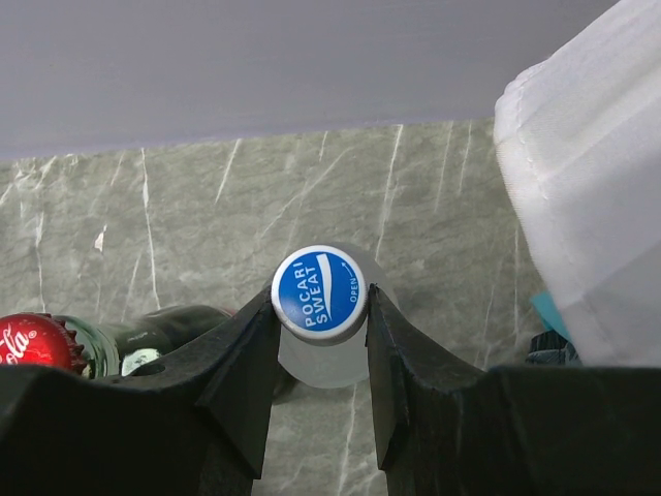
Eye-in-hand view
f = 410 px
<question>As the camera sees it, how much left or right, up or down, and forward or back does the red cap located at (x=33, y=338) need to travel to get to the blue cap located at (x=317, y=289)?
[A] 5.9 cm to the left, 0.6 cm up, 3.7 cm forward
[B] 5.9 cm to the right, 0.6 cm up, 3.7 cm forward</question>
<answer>B</answer>
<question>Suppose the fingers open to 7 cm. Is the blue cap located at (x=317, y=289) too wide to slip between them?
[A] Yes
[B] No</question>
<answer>B</answer>
